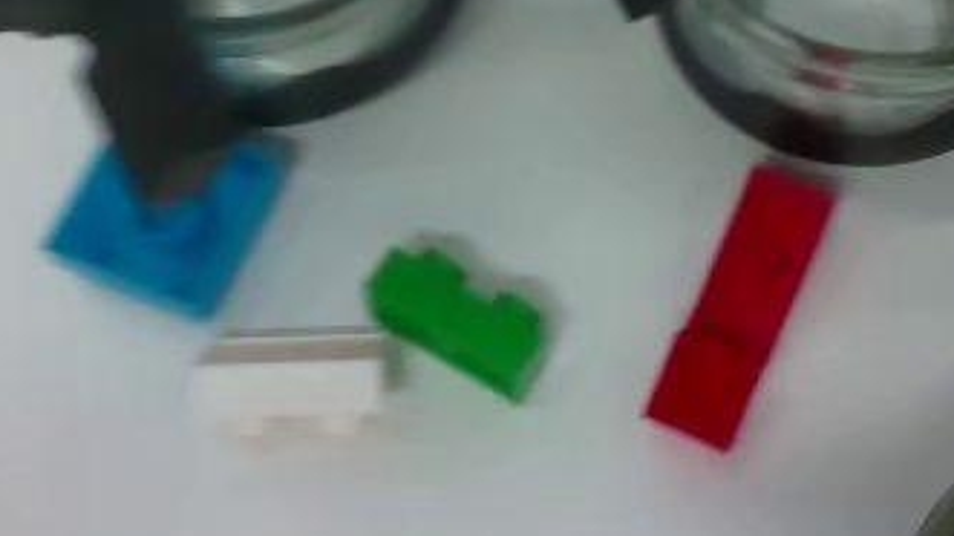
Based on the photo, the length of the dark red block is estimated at 48 millimeters.
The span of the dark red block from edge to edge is 14 millimeters.
